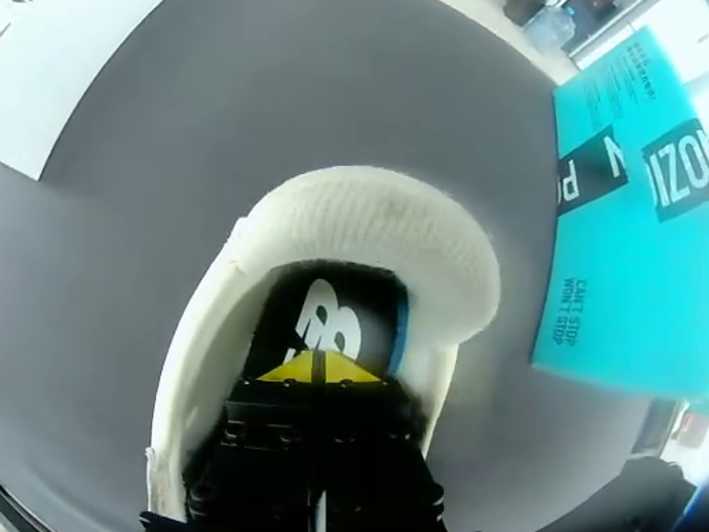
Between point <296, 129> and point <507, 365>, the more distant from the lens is point <507, 365>.
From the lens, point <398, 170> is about 16.6 cm away.
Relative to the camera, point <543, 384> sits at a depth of 19.4 cm.
